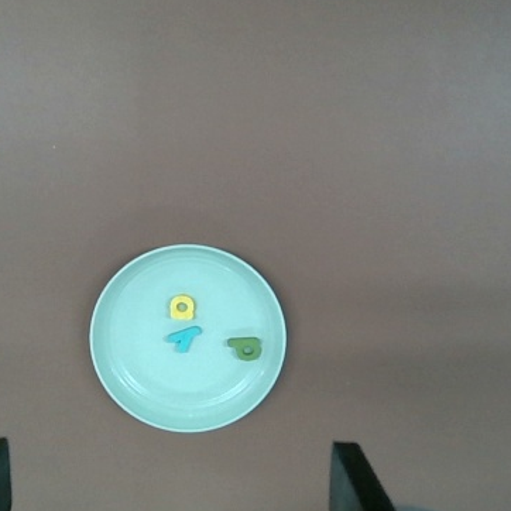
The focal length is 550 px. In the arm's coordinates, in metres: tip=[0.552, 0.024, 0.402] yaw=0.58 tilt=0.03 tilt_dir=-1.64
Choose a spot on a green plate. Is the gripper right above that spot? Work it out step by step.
Green plate: pixel (187, 338)
Where the gripper would land: (202, 260)
Error right in the picture ≈ -0.018 m
Error up in the picture ≈ -0.081 m
Picture right, in the arm's axes = (cos(yaw), sin(yaw)) = (cos(0.58), sin(0.58)) = (0.836, 0.548)
Picture up, in the arm's axes = (-sin(yaw), cos(yaw)) = (-0.548, 0.836)
Move = error right * picture right + error up * picture up = -0.018 * (0.836, 0.548) + (-0.081) * (-0.548, 0.836) = (0.029, -0.078) m
Target = tip + move = (0.552, 0.024) + (0.029, -0.078) = (0.581, -0.054) m
Length of the move = sqrt(0.029^2 + (-0.078)^2) = 0.083 m
Lined up (within 0.02 m)? 0.083 >= 0.02, so no
